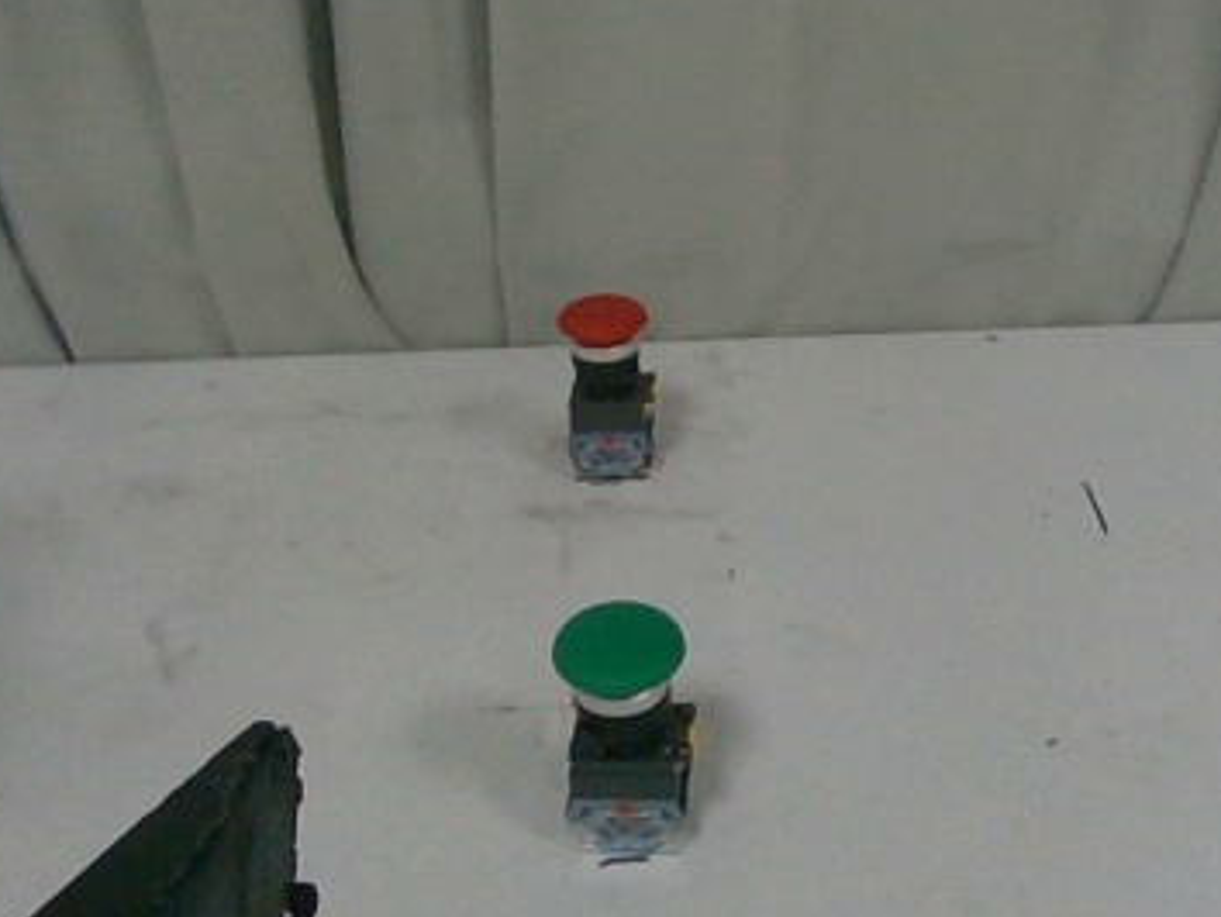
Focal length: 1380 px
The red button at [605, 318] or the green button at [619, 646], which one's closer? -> The green button sits closer.
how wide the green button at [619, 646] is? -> Around 3.8 centimeters across.
